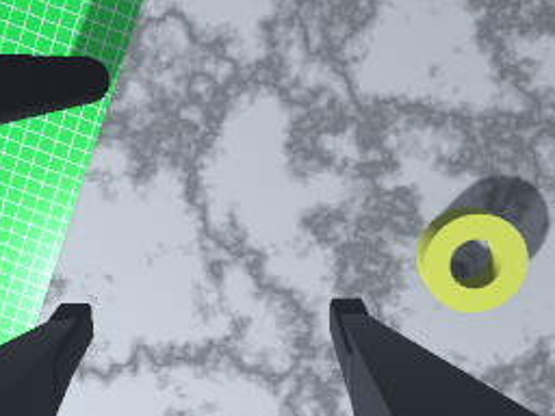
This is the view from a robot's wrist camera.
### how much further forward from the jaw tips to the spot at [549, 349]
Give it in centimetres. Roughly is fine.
22

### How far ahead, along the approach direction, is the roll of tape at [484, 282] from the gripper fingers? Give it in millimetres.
212

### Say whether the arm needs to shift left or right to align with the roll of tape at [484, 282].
right

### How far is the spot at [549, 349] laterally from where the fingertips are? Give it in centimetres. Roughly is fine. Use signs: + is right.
21

